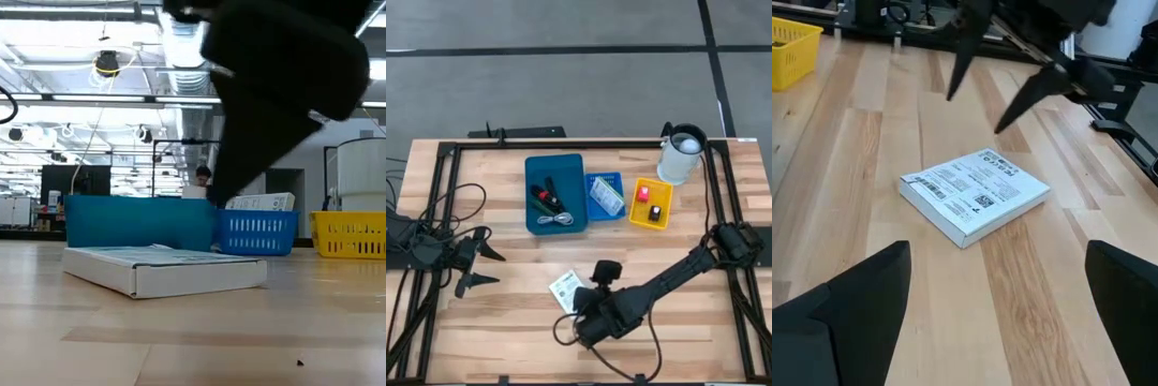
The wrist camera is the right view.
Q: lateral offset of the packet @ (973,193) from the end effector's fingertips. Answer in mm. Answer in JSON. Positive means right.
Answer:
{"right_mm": -8}
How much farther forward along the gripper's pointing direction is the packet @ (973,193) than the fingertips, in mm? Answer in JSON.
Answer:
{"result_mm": 214}
